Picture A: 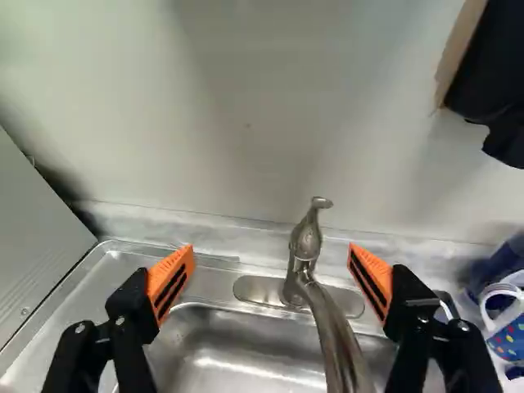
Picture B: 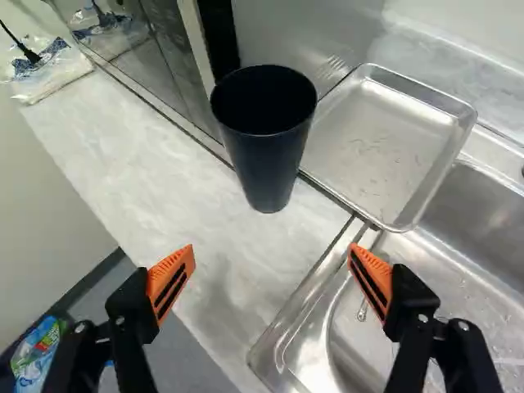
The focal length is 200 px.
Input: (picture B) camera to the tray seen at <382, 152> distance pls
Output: 32.4 cm
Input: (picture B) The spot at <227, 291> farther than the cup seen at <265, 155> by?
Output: 9.1 cm
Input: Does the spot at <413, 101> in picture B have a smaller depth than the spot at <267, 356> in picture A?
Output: Yes
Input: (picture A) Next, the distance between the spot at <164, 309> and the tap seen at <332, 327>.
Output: 14.7 cm
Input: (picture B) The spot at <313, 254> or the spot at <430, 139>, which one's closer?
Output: The spot at <313, 254>
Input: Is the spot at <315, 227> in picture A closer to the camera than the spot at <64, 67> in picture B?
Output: Yes
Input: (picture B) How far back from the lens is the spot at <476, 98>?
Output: 33.7 cm
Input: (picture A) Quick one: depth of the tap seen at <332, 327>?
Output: 18.3 cm
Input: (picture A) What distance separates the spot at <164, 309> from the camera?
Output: 13.3 cm
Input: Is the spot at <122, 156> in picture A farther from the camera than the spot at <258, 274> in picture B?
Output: Yes
